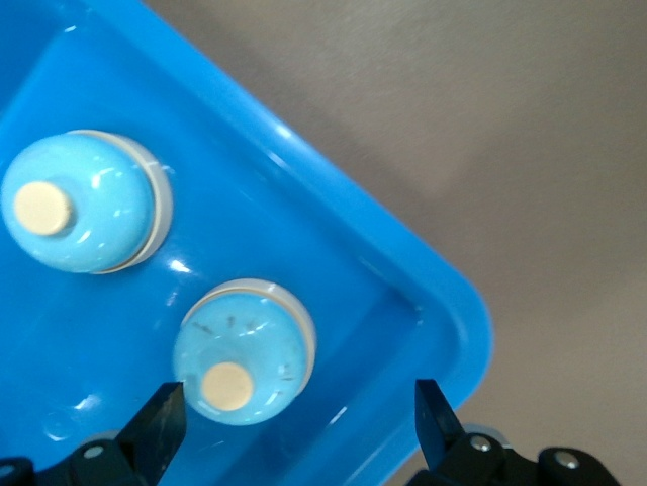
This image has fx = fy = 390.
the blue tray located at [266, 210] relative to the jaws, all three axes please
1.7cm left, 7.3cm up, 2.9cm forward.
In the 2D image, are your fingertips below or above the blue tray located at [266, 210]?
Below.
